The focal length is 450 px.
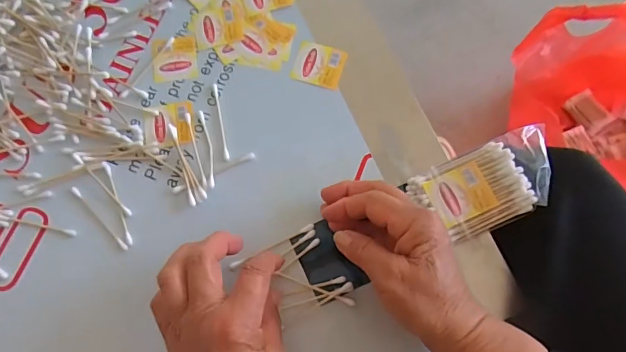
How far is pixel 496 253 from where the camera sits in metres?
0.352

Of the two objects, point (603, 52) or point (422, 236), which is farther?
point (603, 52)

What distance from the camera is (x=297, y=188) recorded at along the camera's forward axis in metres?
0.385

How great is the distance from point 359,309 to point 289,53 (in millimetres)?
229

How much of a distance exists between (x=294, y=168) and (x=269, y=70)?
0.094 meters

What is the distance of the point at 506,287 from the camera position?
34.6 centimetres

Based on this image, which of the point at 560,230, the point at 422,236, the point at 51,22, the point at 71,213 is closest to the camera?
the point at 422,236

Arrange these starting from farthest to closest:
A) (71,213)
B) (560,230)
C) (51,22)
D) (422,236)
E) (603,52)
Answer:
(603,52)
(51,22)
(71,213)
(560,230)
(422,236)

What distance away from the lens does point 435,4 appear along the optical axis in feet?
3.068

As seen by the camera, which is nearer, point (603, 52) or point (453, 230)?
point (453, 230)

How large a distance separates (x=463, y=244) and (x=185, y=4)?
33.0 centimetres

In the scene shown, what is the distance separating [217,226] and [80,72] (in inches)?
7.55

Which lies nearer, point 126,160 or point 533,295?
point 533,295

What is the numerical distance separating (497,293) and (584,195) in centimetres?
9.6

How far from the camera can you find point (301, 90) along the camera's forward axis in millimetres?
399

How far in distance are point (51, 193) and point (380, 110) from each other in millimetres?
286

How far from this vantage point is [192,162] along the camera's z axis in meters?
0.380

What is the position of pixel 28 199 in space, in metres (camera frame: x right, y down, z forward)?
(-0.239, 0.020, 0.378)

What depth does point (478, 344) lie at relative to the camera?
0.263 meters

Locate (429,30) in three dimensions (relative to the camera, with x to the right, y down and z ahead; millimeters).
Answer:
(238, -298, 924)

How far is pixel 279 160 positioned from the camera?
15.22 inches

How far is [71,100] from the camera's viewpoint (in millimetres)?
395

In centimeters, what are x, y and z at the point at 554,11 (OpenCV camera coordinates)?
(38.0, -25.8, 71.0)
